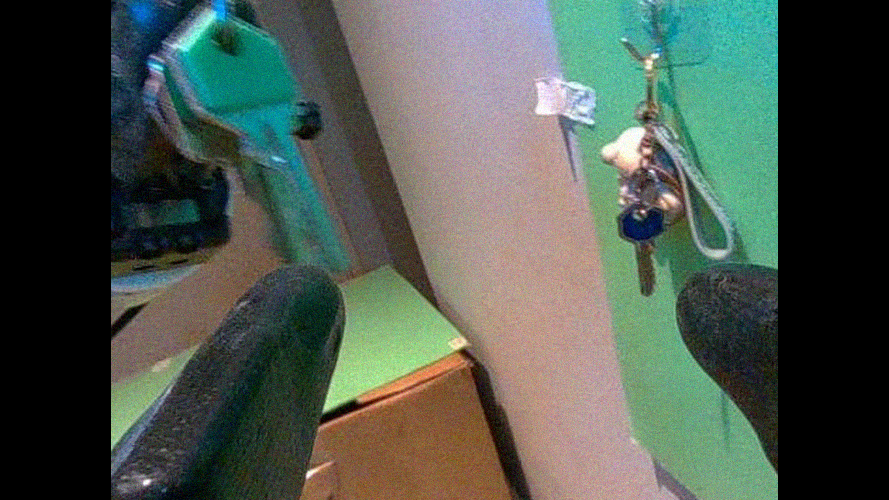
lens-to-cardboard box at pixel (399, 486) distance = 85.6 centimeters.
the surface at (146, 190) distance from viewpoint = 16.5 centimeters.
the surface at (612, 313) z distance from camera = 38.1 centimeters.
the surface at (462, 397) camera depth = 84.4 centimeters.
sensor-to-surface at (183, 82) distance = 12.2 centimeters.
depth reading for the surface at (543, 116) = 39.7 centimeters.
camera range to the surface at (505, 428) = 91.3 centimeters.
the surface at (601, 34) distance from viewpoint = 28.8 centimeters.
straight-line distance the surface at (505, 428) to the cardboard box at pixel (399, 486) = 18.8 centimeters.
